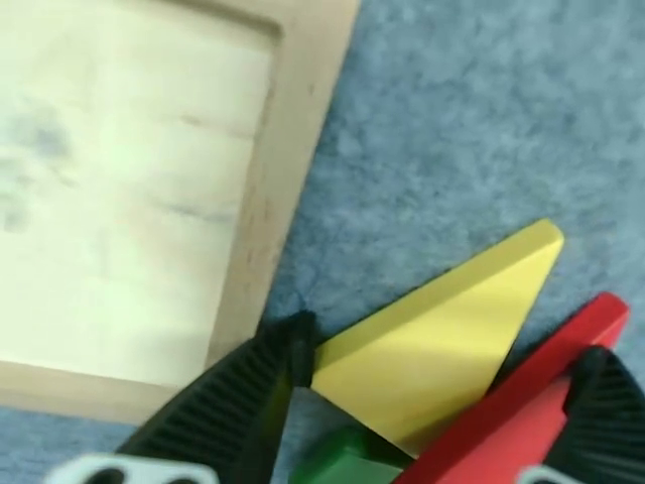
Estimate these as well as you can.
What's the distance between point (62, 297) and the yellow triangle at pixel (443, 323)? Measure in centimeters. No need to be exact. Approximately 9 centimeters.
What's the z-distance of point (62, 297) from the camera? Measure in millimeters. It's roughly 105 millimeters from the lens.
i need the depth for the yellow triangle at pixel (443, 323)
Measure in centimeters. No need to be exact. The yellow triangle at pixel (443, 323) sits about 10 centimeters away.
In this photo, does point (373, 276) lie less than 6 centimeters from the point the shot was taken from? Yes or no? no
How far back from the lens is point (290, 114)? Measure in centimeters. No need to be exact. The depth is 7 centimeters.
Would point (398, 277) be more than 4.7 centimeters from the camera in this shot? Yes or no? yes
